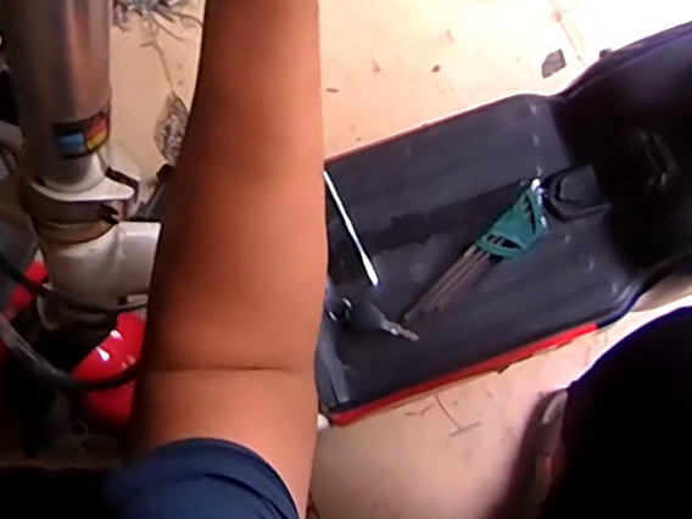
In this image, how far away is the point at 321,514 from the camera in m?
0.916

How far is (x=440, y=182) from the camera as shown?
710mm

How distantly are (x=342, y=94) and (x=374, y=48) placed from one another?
0.311 feet

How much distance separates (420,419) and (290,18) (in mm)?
742

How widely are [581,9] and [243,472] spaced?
40.64 inches

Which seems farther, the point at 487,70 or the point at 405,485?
the point at 487,70

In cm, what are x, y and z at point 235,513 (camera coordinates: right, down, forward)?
(-4.3, 10.0, 28.4)

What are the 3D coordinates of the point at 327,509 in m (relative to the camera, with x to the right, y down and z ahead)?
(-0.024, 0.319, 0.919)

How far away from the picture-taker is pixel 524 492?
35.95 inches

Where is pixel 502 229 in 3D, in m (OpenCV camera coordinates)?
(0.146, -0.028, 0.675)

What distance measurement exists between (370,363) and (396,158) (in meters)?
0.203

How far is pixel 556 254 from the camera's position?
0.697 metres

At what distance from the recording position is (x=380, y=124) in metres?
1.056

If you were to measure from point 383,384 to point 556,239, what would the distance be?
0.719ft

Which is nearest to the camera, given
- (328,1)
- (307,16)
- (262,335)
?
(307,16)

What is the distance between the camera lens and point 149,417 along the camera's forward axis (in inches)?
13.20

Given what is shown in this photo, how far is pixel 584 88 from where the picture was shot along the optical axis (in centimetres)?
69.9

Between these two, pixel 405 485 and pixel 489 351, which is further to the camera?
pixel 405 485

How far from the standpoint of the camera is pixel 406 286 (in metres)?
0.684

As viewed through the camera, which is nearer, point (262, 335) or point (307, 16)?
point (307, 16)

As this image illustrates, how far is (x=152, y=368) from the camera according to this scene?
1.181 feet

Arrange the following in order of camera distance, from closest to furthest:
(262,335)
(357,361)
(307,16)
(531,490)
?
(307,16) < (262,335) < (357,361) < (531,490)

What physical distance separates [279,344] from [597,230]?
433mm
